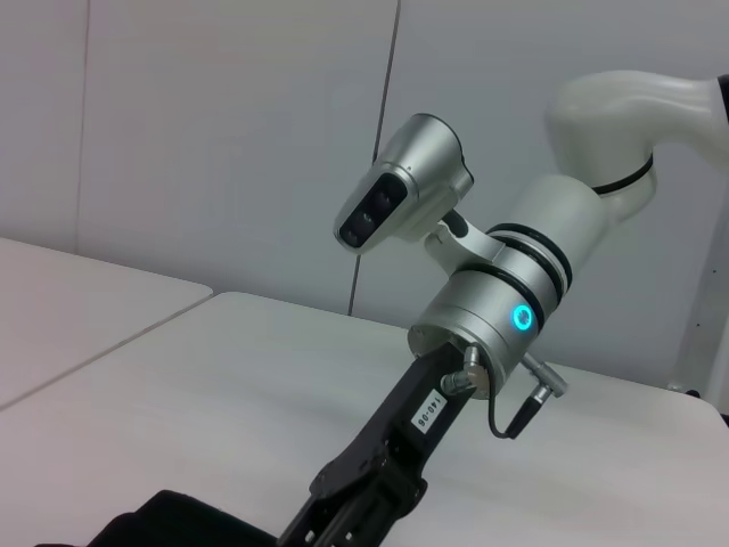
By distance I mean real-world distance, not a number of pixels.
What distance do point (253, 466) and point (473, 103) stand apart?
48.8 centimetres

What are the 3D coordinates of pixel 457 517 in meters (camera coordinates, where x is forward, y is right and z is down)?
(0.468, 0.067, 0.161)

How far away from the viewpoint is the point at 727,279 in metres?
1.775

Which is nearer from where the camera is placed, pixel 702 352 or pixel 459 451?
pixel 459 451

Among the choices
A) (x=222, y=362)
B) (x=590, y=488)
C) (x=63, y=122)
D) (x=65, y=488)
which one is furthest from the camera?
(x=63, y=122)

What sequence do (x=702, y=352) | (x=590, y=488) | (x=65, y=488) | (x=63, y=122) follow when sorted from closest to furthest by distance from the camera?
(x=65, y=488) < (x=590, y=488) < (x=63, y=122) < (x=702, y=352)

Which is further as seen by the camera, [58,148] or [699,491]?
[58,148]

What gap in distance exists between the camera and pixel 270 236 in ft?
2.861

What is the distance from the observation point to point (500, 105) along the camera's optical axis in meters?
0.781

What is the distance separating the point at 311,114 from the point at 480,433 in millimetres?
431

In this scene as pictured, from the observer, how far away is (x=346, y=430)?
22.19 inches

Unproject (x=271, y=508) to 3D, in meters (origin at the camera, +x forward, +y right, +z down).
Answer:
(0.446, -0.054, 0.148)

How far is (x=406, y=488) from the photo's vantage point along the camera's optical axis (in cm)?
33.0

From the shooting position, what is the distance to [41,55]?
87.3 centimetres

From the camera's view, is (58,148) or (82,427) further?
(58,148)

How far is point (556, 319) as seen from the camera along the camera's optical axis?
816 millimetres

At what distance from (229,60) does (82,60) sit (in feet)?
0.625

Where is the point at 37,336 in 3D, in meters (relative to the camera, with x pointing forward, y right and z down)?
(0.643, -0.294, 0.054)

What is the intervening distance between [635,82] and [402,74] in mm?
370

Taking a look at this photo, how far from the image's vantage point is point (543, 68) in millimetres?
762

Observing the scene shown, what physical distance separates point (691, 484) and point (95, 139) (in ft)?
2.504

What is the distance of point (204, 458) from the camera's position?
49.1 centimetres

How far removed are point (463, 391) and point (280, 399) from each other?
26.5 centimetres
